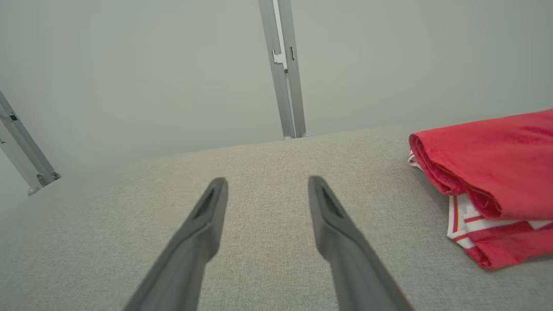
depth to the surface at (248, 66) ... 0.737m
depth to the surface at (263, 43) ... 0.704m
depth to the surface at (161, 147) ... 0.889m
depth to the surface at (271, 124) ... 0.816m
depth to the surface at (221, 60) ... 0.733m
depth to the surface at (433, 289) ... 0.213m
